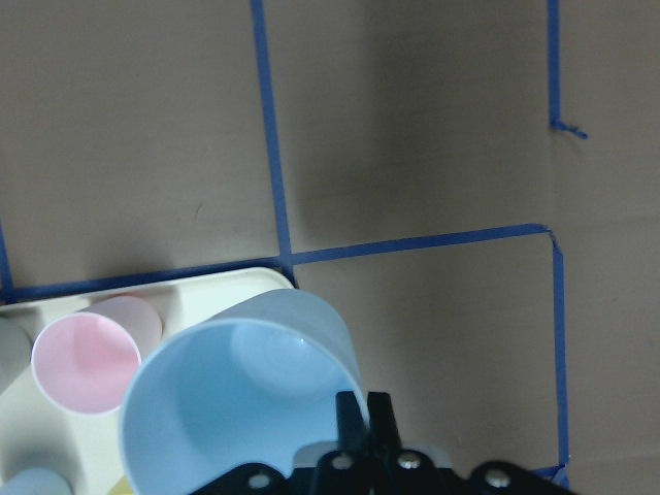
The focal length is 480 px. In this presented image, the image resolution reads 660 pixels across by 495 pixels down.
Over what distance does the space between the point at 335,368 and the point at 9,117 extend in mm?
353

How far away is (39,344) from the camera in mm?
337

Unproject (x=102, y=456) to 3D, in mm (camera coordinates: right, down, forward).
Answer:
(-210, 189, 436)

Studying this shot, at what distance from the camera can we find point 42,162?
1.291 ft

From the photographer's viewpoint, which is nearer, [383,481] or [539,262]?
[383,481]

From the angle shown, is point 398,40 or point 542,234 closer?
point 398,40

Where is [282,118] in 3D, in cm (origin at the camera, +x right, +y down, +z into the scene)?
(-4.2, -10.9, 39.6)

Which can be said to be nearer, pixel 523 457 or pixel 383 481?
pixel 383 481

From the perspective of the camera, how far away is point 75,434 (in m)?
0.432

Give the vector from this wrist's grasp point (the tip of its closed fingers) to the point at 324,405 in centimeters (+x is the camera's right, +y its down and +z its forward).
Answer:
(-1.6, 1.1, 5.0)

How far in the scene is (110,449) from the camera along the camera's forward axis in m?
0.435

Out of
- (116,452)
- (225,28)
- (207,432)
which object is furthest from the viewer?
(116,452)

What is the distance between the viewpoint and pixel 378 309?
0.428 m

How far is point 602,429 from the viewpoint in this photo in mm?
457

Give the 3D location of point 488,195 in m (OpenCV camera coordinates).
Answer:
(0.135, -0.047, 0.414)

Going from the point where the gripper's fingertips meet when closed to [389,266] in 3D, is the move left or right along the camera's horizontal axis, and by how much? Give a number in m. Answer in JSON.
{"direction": "right", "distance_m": 0.038}

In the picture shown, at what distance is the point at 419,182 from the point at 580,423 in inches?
11.01

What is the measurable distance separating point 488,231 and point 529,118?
101mm

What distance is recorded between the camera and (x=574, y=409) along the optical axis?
452mm

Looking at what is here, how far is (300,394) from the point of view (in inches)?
8.76

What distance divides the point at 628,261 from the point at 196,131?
0.395m

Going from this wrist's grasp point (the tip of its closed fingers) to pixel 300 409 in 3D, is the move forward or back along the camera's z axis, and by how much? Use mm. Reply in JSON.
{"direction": "forward", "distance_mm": 55}

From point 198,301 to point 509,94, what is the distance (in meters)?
0.319

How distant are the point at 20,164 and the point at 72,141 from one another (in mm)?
48

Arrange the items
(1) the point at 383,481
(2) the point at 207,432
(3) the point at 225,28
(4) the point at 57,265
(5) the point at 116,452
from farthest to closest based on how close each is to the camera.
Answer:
1. (5) the point at 116,452
2. (4) the point at 57,265
3. (3) the point at 225,28
4. (2) the point at 207,432
5. (1) the point at 383,481

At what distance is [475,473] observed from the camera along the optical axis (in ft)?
0.354

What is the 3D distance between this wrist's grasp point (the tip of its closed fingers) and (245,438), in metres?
0.061
